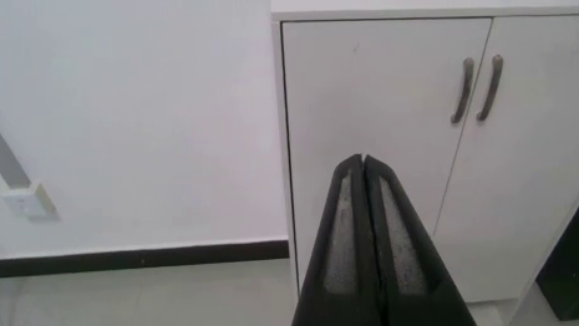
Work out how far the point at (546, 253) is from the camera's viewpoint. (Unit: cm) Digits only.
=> 73.9
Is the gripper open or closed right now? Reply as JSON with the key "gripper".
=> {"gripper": "closed"}
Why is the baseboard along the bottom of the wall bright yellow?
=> It's not yellow; it's black or very dark.
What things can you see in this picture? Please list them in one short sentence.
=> I can see a white cabinet with two handles, a white wall with a dark baseboard, an outlet-like white fitting, a pale floor, a dark object at the right edge and the gripper's fingers.
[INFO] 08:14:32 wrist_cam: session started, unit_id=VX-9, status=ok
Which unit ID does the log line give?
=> The log line gives the unit ID as VX-9.
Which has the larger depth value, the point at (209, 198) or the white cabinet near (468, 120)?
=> point at (209, 198)
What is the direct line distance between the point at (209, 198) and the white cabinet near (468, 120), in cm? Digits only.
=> 63.8
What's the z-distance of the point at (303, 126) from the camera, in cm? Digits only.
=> 52.1
